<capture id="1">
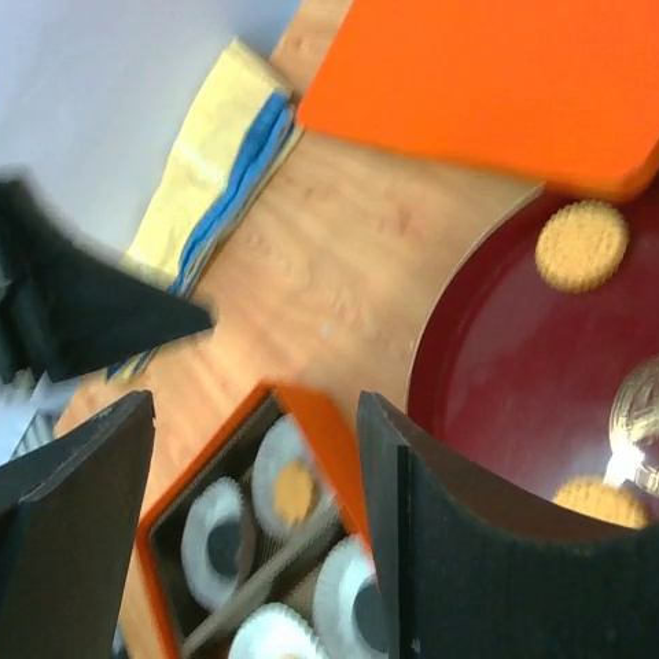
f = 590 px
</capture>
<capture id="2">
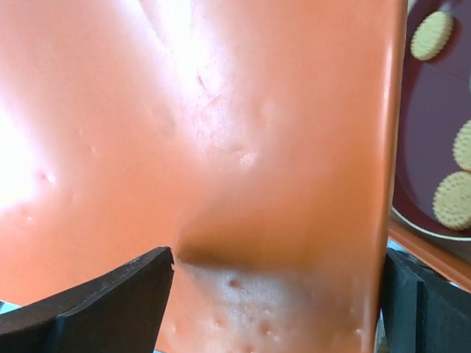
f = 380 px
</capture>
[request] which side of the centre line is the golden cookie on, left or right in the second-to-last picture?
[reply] right
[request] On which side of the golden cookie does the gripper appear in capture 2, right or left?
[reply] left
